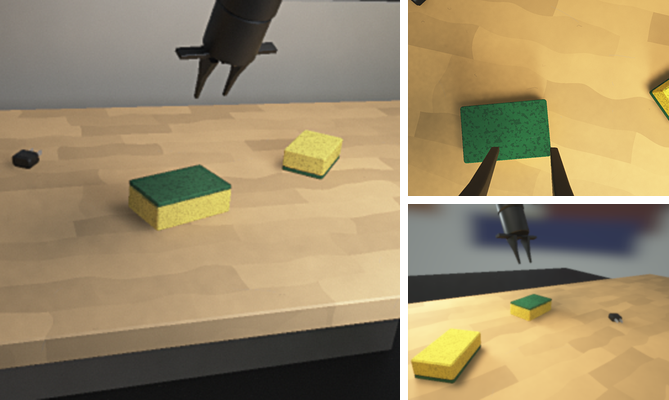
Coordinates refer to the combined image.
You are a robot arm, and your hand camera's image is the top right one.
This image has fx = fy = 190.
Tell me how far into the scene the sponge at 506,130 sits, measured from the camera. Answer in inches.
It's 8.9 inches away.
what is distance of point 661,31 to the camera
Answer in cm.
Point 661,31 sits about 26.4 centimetres away.
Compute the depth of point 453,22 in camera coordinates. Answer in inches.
About 10.6 inches from the camera.
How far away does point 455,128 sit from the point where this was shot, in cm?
Maybe 26.3 centimetres.
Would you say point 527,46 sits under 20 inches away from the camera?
Yes
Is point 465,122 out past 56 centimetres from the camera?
No
